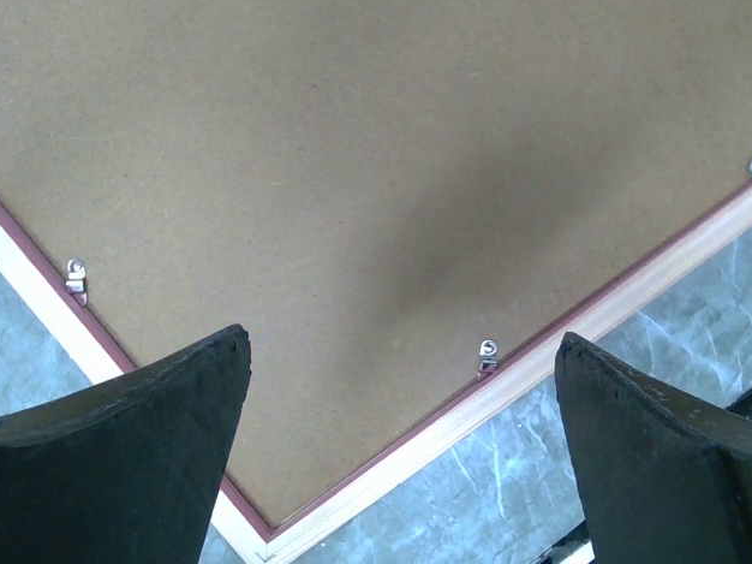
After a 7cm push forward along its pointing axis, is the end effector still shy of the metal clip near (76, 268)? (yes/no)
yes

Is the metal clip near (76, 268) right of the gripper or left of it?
left

